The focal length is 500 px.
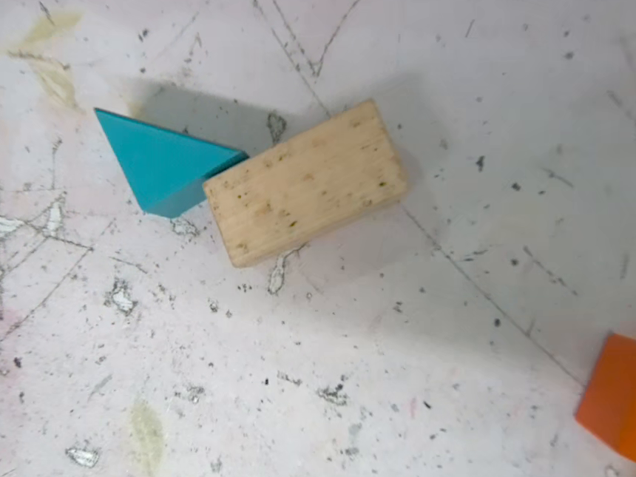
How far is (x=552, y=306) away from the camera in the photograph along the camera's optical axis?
183 millimetres

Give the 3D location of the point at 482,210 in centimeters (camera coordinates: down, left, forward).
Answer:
(-0.9, -5.5, 18.5)

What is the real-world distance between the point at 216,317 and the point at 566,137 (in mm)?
136

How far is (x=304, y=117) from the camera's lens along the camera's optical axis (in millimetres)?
190

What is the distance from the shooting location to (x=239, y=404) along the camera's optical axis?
0.188 metres

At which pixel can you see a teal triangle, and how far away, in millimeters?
(163, 164), 162 millimeters

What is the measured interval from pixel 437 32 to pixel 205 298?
124mm

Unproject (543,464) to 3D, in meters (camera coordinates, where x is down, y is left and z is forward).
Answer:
(0.071, -0.073, 0.181)

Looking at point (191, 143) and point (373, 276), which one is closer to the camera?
point (191, 143)

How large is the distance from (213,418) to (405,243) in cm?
9.5

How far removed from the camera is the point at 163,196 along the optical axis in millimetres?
162

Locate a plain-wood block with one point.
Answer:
(308, 183)

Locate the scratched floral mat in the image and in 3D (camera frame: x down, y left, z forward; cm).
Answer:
(532,41), at (-6.2, -7.1, 18.7)

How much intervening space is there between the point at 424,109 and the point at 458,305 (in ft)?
0.216

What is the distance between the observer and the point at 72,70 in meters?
0.198

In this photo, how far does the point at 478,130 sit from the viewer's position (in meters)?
0.187

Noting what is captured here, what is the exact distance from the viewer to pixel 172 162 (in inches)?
6.38

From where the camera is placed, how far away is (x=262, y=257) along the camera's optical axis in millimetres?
161

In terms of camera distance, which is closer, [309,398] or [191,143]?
[191,143]
